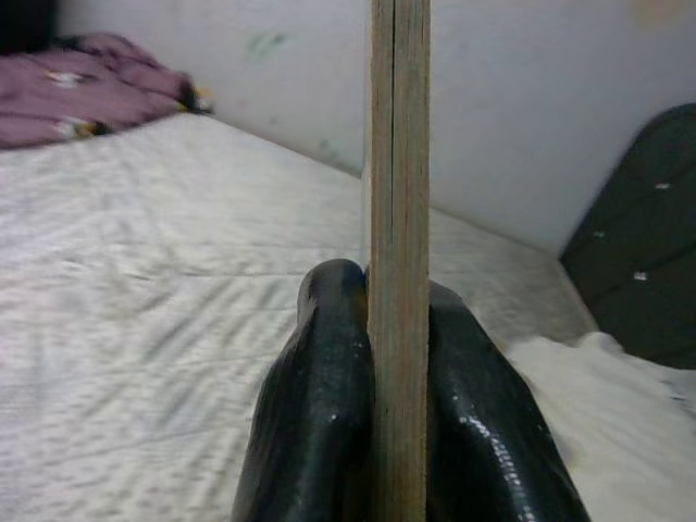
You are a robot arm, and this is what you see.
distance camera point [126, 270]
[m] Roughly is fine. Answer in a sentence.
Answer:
Measured from the camera, point [126, 270] is 0.68 meters away.
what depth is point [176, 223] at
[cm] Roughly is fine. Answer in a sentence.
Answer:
Point [176, 223] has a depth from the camera of 85 centimeters.
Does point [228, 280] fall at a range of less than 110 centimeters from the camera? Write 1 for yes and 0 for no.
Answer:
1
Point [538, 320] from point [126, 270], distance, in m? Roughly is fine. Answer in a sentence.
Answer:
Between point [538, 320] and point [126, 270], the distance is 0.86 meters.
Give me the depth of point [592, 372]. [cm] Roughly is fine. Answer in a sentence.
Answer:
From the lens, point [592, 372] is about 62 centimeters away.
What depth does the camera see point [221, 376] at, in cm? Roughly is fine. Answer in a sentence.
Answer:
Point [221, 376] lies at roughly 57 centimeters from the camera.
